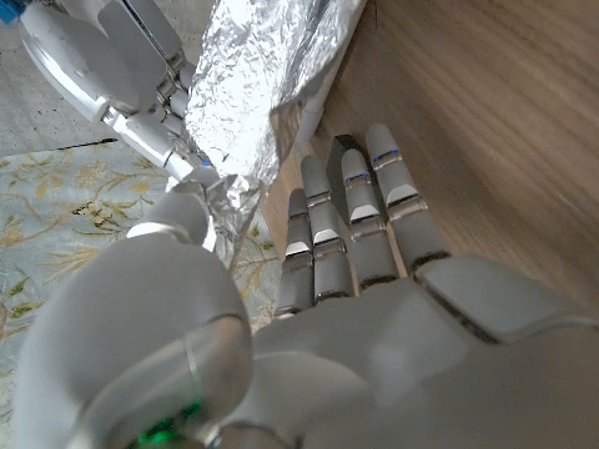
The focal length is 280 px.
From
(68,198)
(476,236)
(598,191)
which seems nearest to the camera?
(598,191)

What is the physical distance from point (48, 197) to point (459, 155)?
0.79 meters

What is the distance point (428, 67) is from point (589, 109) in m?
0.10

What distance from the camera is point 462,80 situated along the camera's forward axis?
0.18 metres

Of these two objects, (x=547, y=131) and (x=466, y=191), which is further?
(x=466, y=191)

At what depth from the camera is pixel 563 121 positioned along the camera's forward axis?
0.471 ft

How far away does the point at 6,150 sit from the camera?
0.76 meters

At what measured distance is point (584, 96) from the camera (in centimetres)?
13.5

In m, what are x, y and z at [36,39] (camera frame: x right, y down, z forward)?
(-0.142, -0.092, 0.149)

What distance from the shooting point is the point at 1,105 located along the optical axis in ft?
2.26

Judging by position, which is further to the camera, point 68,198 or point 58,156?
point 58,156

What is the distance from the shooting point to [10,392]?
0.37 meters

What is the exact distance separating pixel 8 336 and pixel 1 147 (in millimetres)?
618

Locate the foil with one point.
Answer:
[256, 87]

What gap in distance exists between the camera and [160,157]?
17.0cm

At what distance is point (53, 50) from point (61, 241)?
53.5 centimetres

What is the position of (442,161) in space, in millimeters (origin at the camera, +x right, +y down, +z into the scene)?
(105, -43, 208)

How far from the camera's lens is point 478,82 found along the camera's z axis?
0.581 feet
